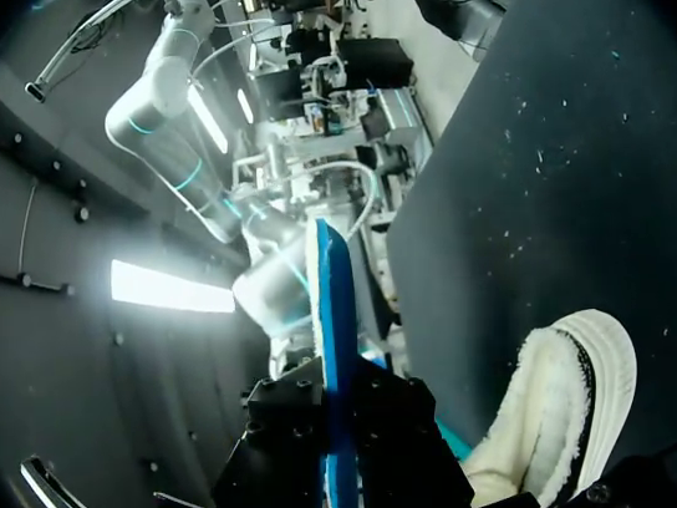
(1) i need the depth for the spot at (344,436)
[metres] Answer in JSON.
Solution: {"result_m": 0.079}
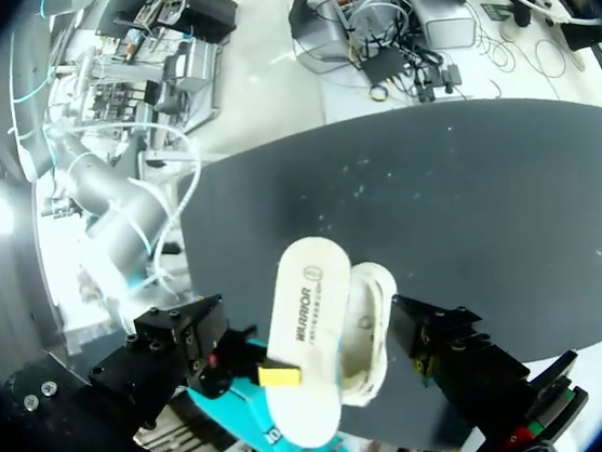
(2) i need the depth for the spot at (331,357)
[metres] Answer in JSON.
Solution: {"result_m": 0.172}
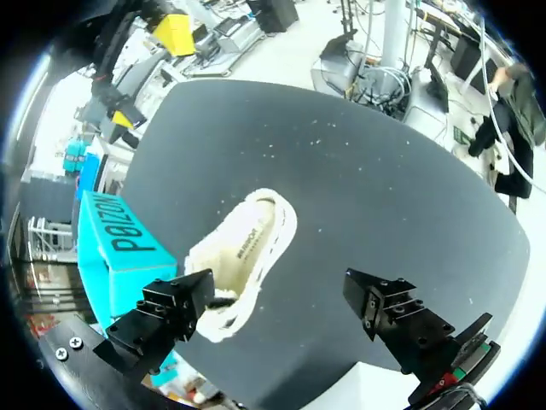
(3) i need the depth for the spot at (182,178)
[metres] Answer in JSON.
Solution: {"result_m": 0.338}
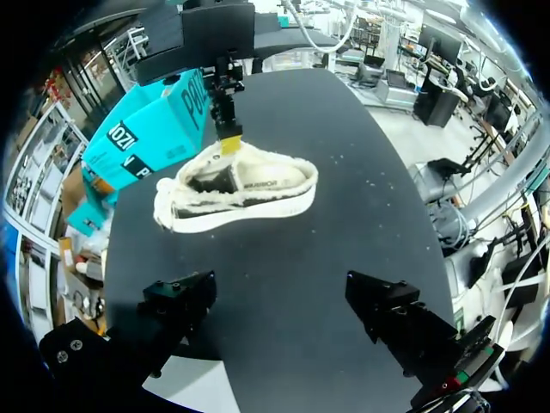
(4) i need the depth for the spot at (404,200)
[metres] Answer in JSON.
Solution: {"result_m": 0.263}
